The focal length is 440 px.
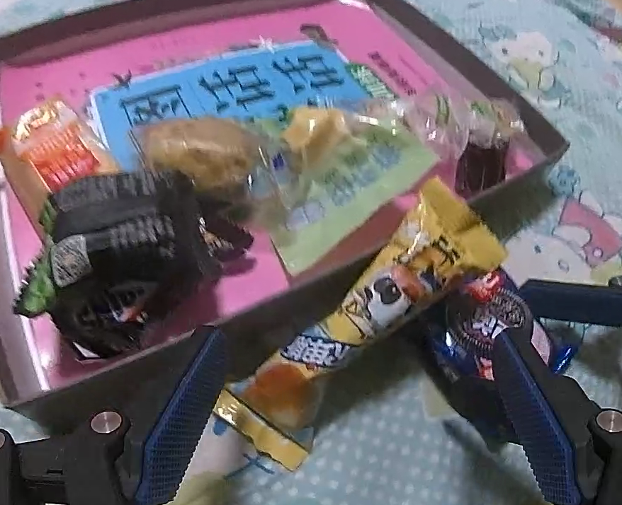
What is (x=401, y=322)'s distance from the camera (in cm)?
14.3

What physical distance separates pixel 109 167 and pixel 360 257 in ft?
0.37

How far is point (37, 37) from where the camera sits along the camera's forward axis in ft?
0.71

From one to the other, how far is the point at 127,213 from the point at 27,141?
86mm

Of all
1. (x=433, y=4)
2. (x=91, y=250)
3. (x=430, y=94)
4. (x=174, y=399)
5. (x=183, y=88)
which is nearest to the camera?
(x=174, y=399)

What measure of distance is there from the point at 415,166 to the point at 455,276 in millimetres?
64

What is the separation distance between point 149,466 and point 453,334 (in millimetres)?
125

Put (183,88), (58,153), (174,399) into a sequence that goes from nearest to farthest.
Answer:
(174,399) → (58,153) → (183,88)

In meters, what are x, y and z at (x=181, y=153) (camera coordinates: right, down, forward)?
(-0.053, -0.039, 0.167)

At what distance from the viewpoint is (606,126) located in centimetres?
28.9

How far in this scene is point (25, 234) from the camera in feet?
0.55

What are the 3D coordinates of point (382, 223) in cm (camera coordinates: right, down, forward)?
(3.0, -1.2, 18.2)

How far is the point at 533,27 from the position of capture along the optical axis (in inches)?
14.56

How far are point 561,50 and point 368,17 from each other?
228mm

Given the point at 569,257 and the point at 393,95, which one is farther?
the point at 393,95

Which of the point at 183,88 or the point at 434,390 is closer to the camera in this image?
the point at 434,390

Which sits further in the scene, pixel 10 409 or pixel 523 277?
pixel 523 277

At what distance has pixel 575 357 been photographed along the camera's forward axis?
18.5 centimetres

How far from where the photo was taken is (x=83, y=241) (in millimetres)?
126

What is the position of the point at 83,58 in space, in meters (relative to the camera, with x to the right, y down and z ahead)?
(-0.153, -0.121, 0.237)

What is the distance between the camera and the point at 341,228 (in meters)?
0.18

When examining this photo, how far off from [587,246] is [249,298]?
0.20 metres

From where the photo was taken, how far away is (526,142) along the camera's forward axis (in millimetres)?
249
